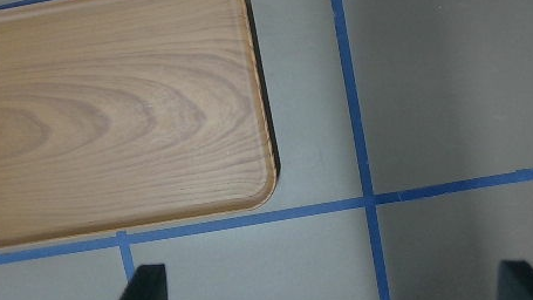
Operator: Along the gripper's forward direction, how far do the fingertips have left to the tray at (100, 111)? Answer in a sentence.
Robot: Ignoring sideways offset, the tray at (100, 111) is ahead of the fingertips along the gripper's pointing direction by 0.348 metres.
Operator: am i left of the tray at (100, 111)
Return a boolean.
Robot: False
